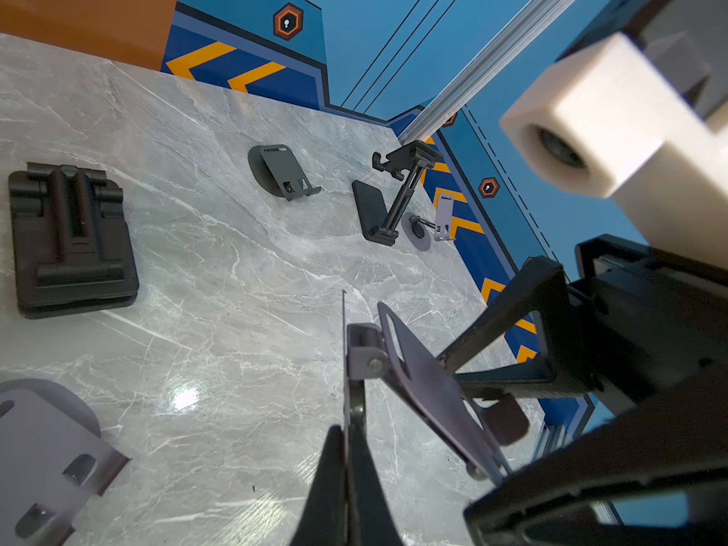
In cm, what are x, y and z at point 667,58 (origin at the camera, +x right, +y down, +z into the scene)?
(6.4, -4.3, 6.8)

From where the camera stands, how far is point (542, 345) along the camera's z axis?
0.498 feet

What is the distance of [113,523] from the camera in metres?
0.191

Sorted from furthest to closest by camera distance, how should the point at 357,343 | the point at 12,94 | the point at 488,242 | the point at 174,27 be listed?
the point at 488,242 > the point at 174,27 > the point at 12,94 > the point at 357,343

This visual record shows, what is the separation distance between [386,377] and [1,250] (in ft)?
0.955

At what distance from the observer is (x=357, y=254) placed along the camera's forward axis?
0.469 metres

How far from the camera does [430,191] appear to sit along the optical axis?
0.802 m

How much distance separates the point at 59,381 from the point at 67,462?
0.054m

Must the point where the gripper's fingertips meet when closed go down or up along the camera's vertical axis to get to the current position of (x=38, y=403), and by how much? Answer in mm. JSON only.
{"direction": "down", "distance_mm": 25}

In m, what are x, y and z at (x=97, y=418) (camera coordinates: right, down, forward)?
(-0.186, 0.095, 0.204)

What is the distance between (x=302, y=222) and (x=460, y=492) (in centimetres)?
39.3

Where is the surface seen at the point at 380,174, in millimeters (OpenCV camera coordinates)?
(31, -185, 617)

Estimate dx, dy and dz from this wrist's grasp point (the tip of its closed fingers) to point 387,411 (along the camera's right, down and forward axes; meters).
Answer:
(0.033, 0.110, 0.286)

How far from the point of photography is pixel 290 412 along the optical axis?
11.76 inches

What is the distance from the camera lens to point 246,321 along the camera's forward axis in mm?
307

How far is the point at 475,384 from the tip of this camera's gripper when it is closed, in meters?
0.083

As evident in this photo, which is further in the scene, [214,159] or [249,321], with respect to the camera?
[214,159]

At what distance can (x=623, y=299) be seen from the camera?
12.6cm

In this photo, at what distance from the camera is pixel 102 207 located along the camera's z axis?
246 mm

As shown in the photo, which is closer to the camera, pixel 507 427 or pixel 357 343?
pixel 357 343

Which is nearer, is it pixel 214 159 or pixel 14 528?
pixel 14 528

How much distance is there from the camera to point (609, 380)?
0.147 m

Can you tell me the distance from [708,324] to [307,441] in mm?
292

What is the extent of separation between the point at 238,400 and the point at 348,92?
528 millimetres

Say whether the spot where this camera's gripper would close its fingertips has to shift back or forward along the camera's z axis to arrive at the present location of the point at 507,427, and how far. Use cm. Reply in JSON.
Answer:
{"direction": "forward", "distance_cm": 5.7}

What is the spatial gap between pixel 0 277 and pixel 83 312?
0.174 ft

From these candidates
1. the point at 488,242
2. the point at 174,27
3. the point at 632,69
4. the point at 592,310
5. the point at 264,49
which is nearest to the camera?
the point at 632,69
